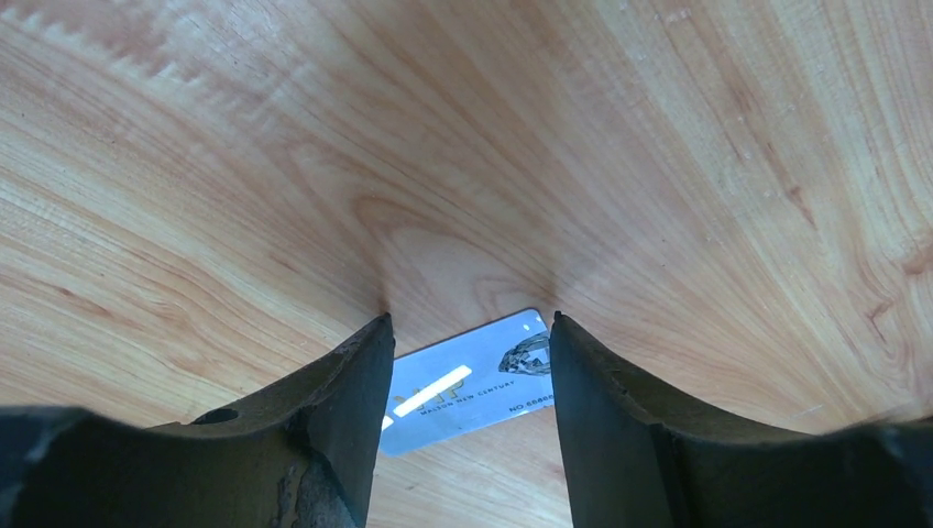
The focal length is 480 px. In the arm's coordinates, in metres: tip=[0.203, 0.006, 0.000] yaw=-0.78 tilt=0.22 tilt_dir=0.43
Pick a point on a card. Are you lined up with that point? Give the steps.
Card: at (468, 380)
Going straight down, the gripper lands at: (470, 323)
Offset right in the picture ≈ -0.001 m
Offset up in the picture ≈ -0.028 m
Picture right, in the arm's axes = (cos(yaw), sin(yaw)) = (cos(-0.78), sin(-0.78)) = (0.711, -0.703)
Picture up, in the arm's axes = (-sin(yaw), cos(yaw)) = (0.703, 0.711)
Move = offset right · picture right + offset up · picture up = -0.001 · (0.711, -0.703) + (-0.028) · (0.703, 0.711) = (-0.020, -0.019) m
Goal = tip + move = (0.203, 0.006) + (-0.020, -0.019) = (0.183, -0.013) m
Length of the move = √((-0.020)² + (-0.019)²) = 0.028 m
Lined up (within 0.02 m)? 0.028 ≥ 0.02, so no
